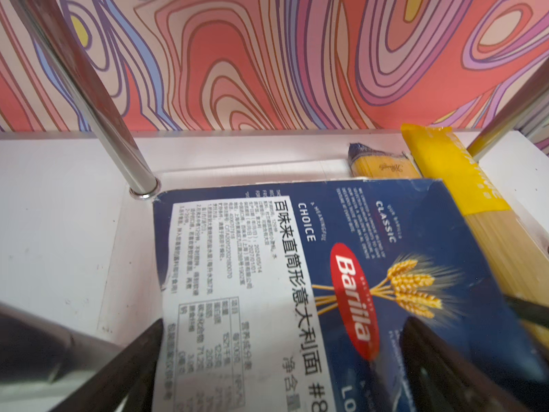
Quick one: in the hand's frame, is the chrome leg at (41,16) up or down from the tool line, and how far in centimetres? Number only. Use signs: + is down.
-11.9
Is the target, the chrome leg at (41,16), left or right of where the fingers are?
left
tcp to the chrome leg at (41,16) along the approach axis, how far
Report lengths in centimetres. Number only.
10.7
